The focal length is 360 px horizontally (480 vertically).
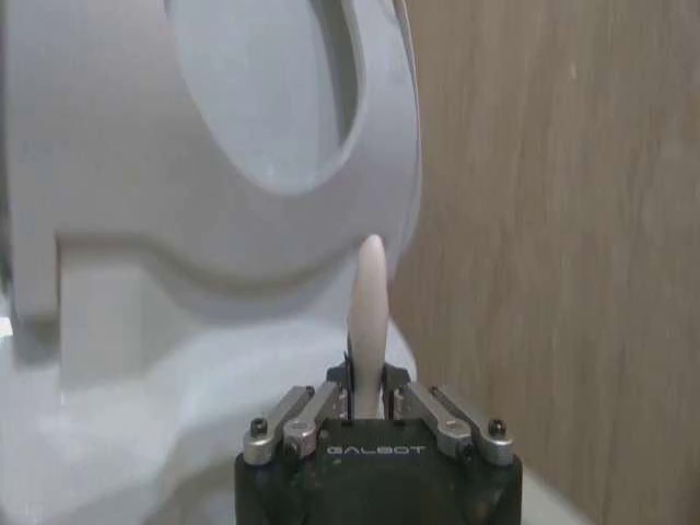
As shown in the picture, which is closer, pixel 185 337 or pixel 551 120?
pixel 185 337

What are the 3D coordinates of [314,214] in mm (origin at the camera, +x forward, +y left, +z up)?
(353, 37, 38)

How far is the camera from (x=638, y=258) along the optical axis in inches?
19.86

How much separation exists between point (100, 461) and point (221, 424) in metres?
0.08

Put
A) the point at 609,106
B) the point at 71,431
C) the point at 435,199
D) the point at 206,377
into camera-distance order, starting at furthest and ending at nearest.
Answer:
1. the point at 435,199
2. the point at 609,106
3. the point at 206,377
4. the point at 71,431

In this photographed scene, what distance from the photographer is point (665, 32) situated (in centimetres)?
48.6

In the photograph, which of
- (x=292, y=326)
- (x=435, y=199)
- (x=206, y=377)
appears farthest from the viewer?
(x=435, y=199)

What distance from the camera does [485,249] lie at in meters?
0.68

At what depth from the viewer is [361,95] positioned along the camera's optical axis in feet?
1.27

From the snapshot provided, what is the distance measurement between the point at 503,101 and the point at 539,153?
10.4cm

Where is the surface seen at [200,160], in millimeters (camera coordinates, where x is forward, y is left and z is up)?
(274, 116, 61)

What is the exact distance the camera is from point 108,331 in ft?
0.83

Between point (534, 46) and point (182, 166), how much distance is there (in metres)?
0.61

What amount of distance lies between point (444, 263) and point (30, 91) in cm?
65.9

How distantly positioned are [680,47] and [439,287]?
45.3cm

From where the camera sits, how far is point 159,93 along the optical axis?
0.830 feet

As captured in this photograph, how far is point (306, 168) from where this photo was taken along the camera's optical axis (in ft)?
1.30

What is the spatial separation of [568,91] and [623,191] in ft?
0.49

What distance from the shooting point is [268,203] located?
316 mm

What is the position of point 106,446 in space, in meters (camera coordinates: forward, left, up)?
(0.226, 0.156, -0.086)

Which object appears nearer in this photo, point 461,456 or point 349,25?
point 461,456

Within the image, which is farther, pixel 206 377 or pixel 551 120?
pixel 551 120

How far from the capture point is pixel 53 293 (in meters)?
0.23
